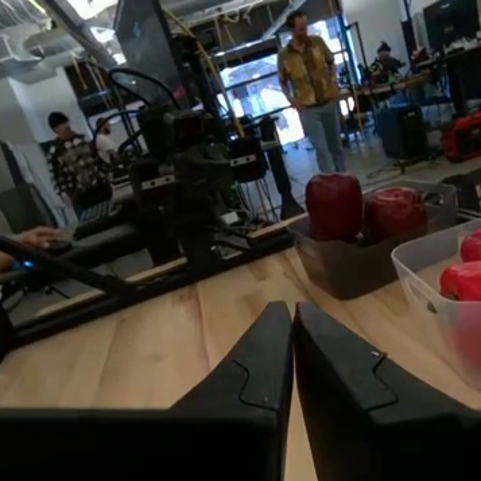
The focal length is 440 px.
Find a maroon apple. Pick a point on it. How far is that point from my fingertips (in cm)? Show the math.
Where the fingertips would meet: pixel (296, 320), depth ≈ 10.9 cm
Maroon apple: pixel (334, 194), depth ≈ 52.3 cm
Ahead = object depth − fingertip depth = 52.3 − 10.9 = 41.4 cm
Right of the fingertips ≈ 8.5 cm
Down from the fingertips ≈ -7.9 cm
Distance = √(ahead² + right² + down²) = √(41.4² + 8.5² + (-7.9)²) = 43.0 cm
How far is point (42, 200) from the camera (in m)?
4.833
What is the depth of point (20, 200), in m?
4.589
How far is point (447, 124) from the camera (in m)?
4.548
